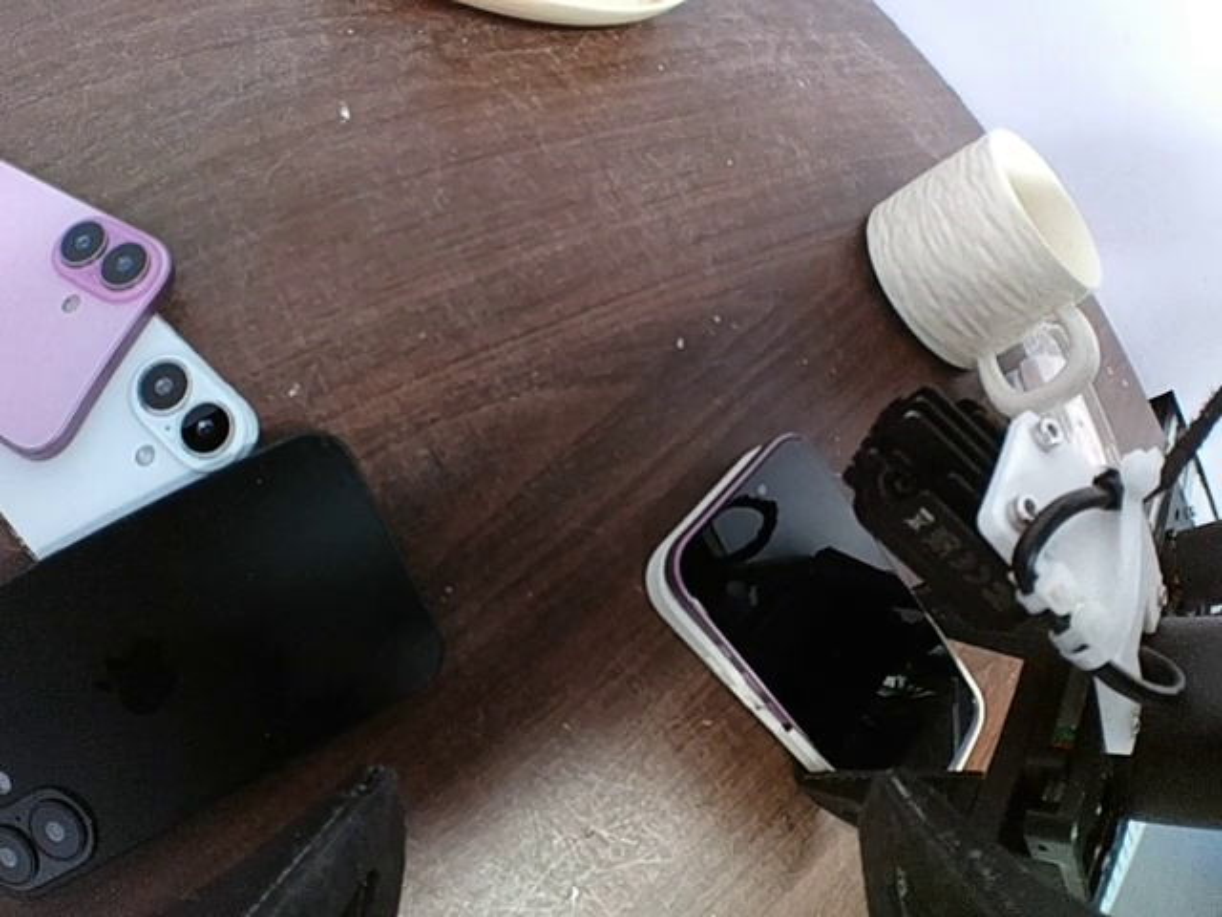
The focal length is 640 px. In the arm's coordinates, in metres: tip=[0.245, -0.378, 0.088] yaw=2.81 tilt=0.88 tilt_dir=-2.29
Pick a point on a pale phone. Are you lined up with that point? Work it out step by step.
Pale phone: at (134, 432)
Spot straight below the gripper: (512, 769)
Error right in the picture ≈ -0.112 m
Error up in the picture ≈ 0.073 m
Picture right, in the arm's axes = (cos(yaw), sin(yaw)) = (cos(2.81), sin(2.81)) = (-0.946, 0.326)
Picture up, in the arm's axes = (-sin(yaw), cos(yaw)) = (-0.326, -0.946)
Move = error right * picture right + error up * picture up = -0.112 * (-0.946, 0.326) + 0.073 * (-0.326, -0.946) = (0.082, -0.106) m
Goal = tip + move = (0.245, -0.378) + (0.082, -0.106) = (0.327, -0.484) m
Distance to move = sqrt(0.082^2 + (-0.106)^2) = 0.134 m
Lined up (within 0.02 m)? 0.134 >= 0.02, so no
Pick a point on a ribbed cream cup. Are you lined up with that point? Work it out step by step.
Ribbed cream cup: at (984, 239)
Spot straight below the gripper: (512, 769)
Error right in the picture ≈ 0.167 m
Error up in the picture ≈ 0.197 m
Picture right, in the arm's axes = (cos(yaw), sin(yaw)) = (cos(2.81), sin(2.81)) = (-0.946, 0.326)
Picture up, in the arm's axes = (-sin(yaw), cos(yaw)) = (-0.326, -0.946)
Move = error right * picture right + error up * picture up = 0.167 * (-0.946, 0.326) + 0.197 * (-0.326, -0.946) = (-0.222, -0.132) m
Goal = tip + move = (0.245, -0.378) + (-0.222, -0.132) = (0.023, -0.510) m
Distance to move = sqrt((-0.222)^2 + (-0.132)^2) = 0.258 m
Lined up (within 0.02 m)? 0.258 >= 0.02, so no
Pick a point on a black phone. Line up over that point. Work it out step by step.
Black phone: at (191, 631)
Spot straight below the gripper: (512, 769)
Error right in the picture ≈ -0.085 m
Error up in the picture ≈ 0.026 m
Picture right, in the arm's axes = (cos(yaw), sin(yaw)) = (cos(2.81), sin(2.81)) = (-0.946, 0.326)
Picture up, in the arm's axes = (-sin(yaw), cos(yaw)) = (-0.326, -0.946)
Move = error right * picture right + error up * picture up = -0.085 * (-0.946, 0.326) + 0.026 * (-0.326, -0.946) = (0.072, -0.052) m
Goal = tip + move = (0.245, -0.378) + (0.072, -0.052) = (0.317, -0.430) m
Distance to move = sqrt(0.072^2 + (-0.052)^2) = 0.089 m
Lined up before moving (within 0.02 m)? 0.089 >= 0.02, so no
